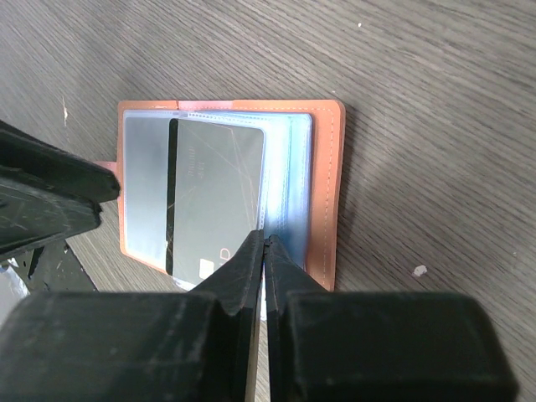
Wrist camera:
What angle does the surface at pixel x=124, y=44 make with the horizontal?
0 degrees
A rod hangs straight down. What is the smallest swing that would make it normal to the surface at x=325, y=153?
6 degrees
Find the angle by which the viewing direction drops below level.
54 degrees
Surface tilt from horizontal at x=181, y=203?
3 degrees
